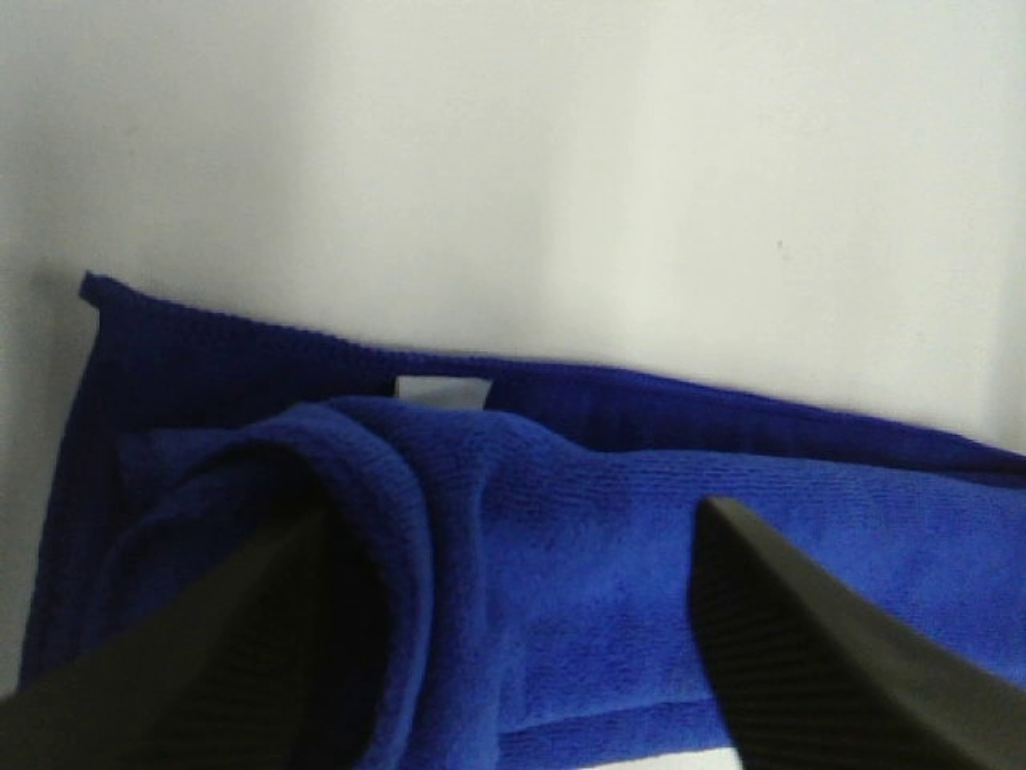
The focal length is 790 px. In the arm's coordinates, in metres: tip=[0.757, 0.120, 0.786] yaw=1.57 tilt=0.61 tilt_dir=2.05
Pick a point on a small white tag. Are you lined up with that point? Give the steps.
Small white tag: pixel (441, 389)
Where the gripper would land if lowered vertically: (459, 529)
Gap right in the image: about 0.018 m (as if seen from straight overhead; perspective puts the point's pixel left of the landing spot)
Gap up in the image: about 0.017 m
Image right, in the arm's axes = (cos(yaw), sin(yaw)) = (cos(1.57), sin(1.57)) = (0.001, 1.000)
Image up, in the arm's axes = (-sin(yaw), cos(yaw)) = (-1.000, 0.001)
Move = gap right * image right + gap up * image up = 0.018 * (0.001, 1.000) + 0.017 * (-1.000, 0.001) = (-0.017, 0.018) m
New position = tip + move = (0.757, 0.120) + (-0.017, 0.018) = (0.740, 0.138) m
Length of the move = sqrt((-0.017)^2 + 0.018^2) = 0.025 m
Lined up (within 0.02 m)? 0.025 >= 0.02, so no
